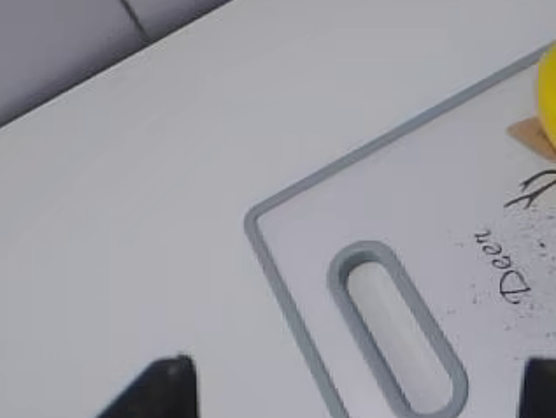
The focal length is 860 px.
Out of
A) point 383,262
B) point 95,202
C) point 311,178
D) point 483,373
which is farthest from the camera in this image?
point 95,202

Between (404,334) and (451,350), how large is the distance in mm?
27

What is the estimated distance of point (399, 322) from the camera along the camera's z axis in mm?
456

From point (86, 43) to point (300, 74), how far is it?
16.1 cm

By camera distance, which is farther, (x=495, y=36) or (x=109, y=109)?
(x=109, y=109)

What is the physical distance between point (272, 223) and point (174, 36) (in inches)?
8.06

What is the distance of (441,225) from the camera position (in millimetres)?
481

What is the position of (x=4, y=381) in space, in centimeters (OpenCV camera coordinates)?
(-15.9, 10.1, 52.1)

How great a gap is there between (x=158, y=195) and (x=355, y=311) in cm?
16.8

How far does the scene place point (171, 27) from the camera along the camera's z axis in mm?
654

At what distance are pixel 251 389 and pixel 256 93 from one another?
0.215m

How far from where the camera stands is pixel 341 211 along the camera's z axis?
0.509 m

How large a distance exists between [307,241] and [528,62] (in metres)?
0.178

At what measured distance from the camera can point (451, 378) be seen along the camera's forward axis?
1.408ft

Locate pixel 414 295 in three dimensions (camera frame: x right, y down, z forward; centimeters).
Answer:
(7.4, 4.7, 46.1)

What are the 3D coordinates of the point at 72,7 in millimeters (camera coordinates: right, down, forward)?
(-141, -139, 607)

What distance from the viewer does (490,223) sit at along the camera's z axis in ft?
1.545

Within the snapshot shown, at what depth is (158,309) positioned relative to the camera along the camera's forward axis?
513 millimetres

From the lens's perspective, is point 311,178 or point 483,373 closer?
point 483,373

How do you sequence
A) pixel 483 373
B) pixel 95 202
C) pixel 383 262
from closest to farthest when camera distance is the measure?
pixel 483 373
pixel 383 262
pixel 95 202

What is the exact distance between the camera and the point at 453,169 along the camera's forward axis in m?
0.499

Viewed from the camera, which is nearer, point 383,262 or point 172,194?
point 383,262

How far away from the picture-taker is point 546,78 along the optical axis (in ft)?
1.570
